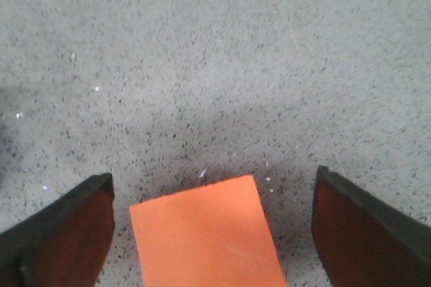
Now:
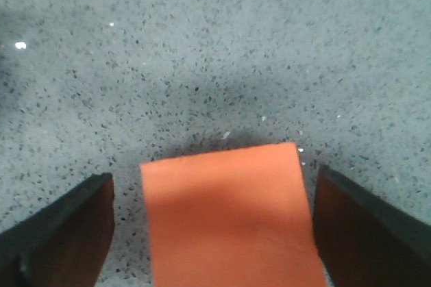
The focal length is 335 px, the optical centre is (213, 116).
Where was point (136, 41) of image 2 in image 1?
[119, 101]
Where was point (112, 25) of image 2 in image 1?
[97, 89]
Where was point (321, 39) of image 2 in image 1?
[276, 82]
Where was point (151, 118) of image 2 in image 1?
[137, 165]
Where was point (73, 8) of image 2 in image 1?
[62, 78]
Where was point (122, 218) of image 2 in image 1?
[119, 256]
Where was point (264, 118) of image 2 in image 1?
[234, 154]
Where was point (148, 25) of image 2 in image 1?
[128, 86]
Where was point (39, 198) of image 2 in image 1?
hidden
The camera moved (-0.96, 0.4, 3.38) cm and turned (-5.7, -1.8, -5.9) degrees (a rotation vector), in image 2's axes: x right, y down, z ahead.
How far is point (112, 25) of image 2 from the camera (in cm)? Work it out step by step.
Match in image 1: (97, 89)
Lens distortion: small
With the camera's turn undone = (97, 89) rotated by (5.7, 1.8, 5.9) degrees = (112, 44)
Shift in y = 44 - 25 = 19 px
Pixels from centre = 44 - 116 = -72 px
Depth = (focal length * move down - pixels from centre * move ahead) / shift = (335 * 0.4 - (-72) * 3.38) / 19 = (134 - (-243.36)) / 19 = 377.36 / 19 = 19.9 cm
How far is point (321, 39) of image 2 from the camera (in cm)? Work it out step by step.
Match in image 1: (276, 82)
Lens distortion: small
With the camera's turn undone = (276, 82) rotated by (5.7, 1.8, 5.9) degrees = (293, 55)
Shift in x = 293 - 321 = -28 px
Pixels from centre = 293 - 213 = 80 px
Depth = (focal length * move right - pixels from centre * move ahead) / shift = (335 * (-0.96) - 80 * 3.38) / (-28) = (-321.6 - 270.4) / (-28) = -592 / (-28) = 21.1 cm
